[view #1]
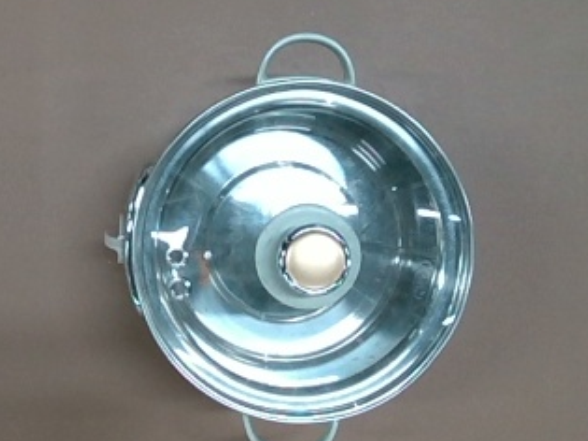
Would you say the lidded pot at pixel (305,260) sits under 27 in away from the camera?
Yes.
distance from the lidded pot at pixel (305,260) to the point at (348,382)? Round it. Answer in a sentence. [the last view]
Measured in 3D, the distance from the lidded pot at pixel (305,260) to the point at (348,382) is 5 in.
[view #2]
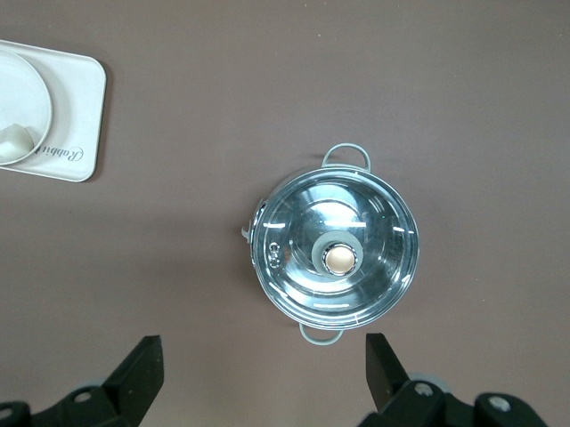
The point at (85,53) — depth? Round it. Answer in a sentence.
The point at (85,53) lies at roughly 24 in from the camera.
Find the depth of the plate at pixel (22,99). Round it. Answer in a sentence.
The camera depth at the plate at pixel (22,99) is 24 in.
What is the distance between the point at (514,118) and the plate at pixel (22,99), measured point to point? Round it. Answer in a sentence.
distance from the point at (514,118) to the plate at pixel (22,99) is roughly 34 in
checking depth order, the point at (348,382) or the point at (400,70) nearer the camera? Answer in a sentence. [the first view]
Between the point at (348,382) and the point at (400,70), the one that comes first in depth is the point at (348,382).
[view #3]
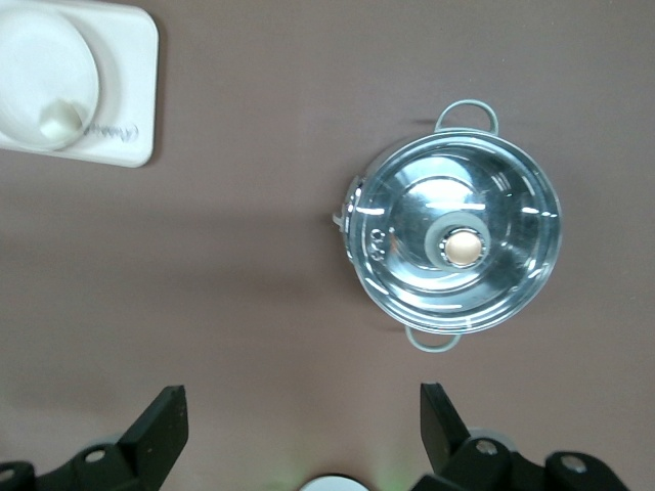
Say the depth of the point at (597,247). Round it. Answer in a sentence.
The distance from the camera to the point at (597,247) is 23 in.
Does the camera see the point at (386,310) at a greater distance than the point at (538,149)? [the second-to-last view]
No.
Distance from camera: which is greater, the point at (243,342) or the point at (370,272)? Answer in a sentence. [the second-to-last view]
Of the point at (243,342) and the point at (370,272), the one with the larger depth is the point at (243,342).
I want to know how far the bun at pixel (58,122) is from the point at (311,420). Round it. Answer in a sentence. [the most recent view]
The 3D distance between the bun at pixel (58,122) and the point at (311,420) comes to 24 in.
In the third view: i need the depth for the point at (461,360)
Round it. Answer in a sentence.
From the lens, the point at (461,360) is about 25 in away.
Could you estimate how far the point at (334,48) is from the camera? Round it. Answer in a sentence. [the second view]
Along the camera's viewing axis, the point at (334,48) is 23 in out.
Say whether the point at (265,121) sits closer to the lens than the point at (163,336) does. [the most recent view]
Yes.
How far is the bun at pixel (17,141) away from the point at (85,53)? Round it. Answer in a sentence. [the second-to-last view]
The direct distance between the bun at pixel (17,141) and the point at (85,53) works out to 8 in.
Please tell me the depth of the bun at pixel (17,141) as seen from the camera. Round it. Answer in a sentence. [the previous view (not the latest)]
Measured from the camera, the bun at pixel (17,141) is 23 in away.
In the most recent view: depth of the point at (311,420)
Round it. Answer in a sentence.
The point at (311,420) appears at a camera distance of 27 in.
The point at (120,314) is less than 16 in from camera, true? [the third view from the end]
No.
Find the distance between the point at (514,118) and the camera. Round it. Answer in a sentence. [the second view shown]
From the lens, the point at (514,118) is about 24 in away.
